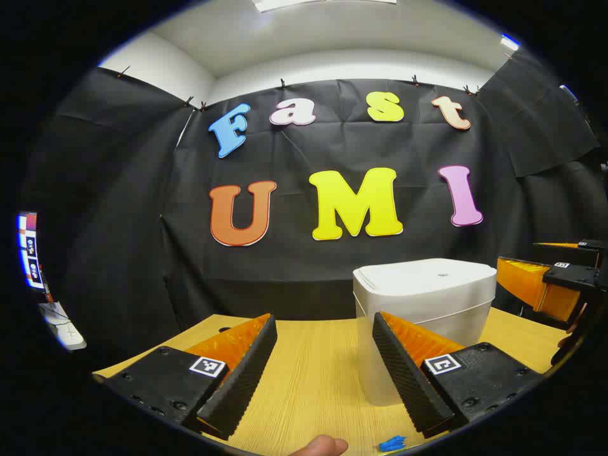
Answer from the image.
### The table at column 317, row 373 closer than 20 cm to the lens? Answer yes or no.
No

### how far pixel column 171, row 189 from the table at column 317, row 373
~94.6 cm

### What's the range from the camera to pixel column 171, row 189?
~76.7 cm

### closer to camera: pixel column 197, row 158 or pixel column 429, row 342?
Pixel column 429, row 342

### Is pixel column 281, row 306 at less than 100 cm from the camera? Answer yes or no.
Yes

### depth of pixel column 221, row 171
~80.9 cm

